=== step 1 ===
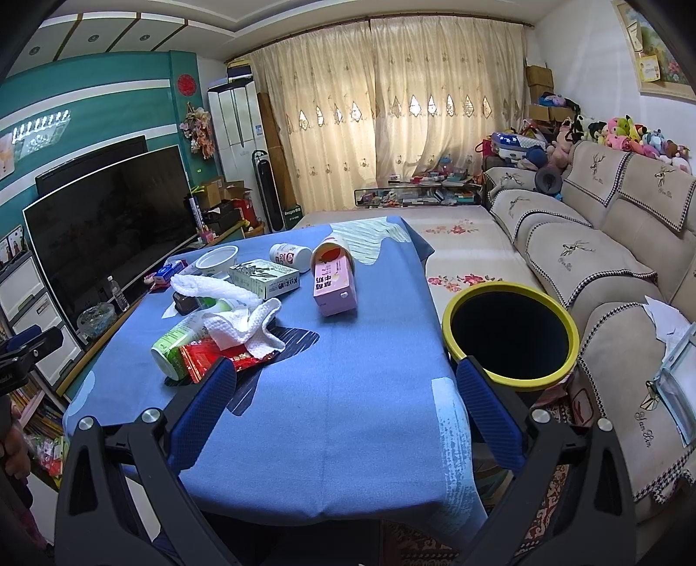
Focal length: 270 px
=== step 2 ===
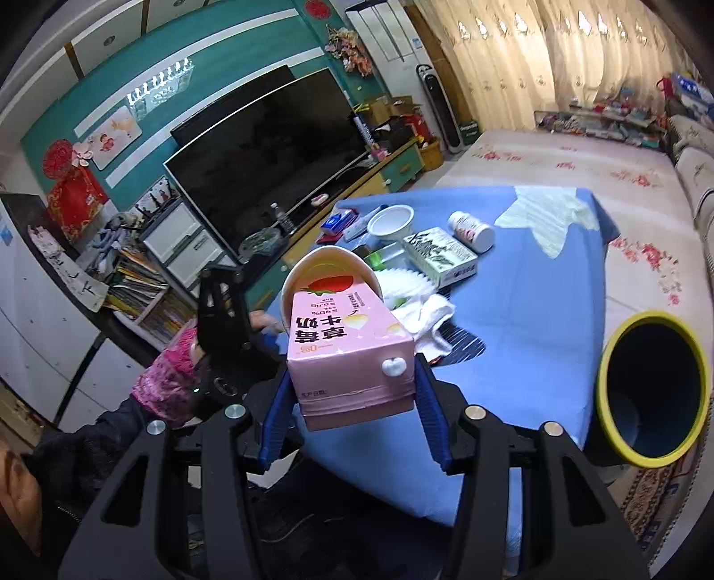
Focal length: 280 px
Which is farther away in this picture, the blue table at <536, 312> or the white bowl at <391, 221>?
Probably the white bowl.
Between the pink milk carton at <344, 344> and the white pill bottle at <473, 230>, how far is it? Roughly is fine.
0.4 metres or so.
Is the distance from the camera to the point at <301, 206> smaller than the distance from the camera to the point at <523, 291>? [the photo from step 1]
no
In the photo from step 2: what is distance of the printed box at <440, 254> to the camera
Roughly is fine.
Its depth is about 0.4 metres.
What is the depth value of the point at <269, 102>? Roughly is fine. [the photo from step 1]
The point at <269, 102> sits about 2.5 metres away.
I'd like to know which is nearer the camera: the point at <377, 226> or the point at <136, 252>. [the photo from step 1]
The point at <377, 226>, it seems.
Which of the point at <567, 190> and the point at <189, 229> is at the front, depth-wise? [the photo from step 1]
The point at <567, 190>.
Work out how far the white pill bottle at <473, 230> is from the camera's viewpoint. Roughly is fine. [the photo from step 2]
It's roughly 0.4 metres from the lens.
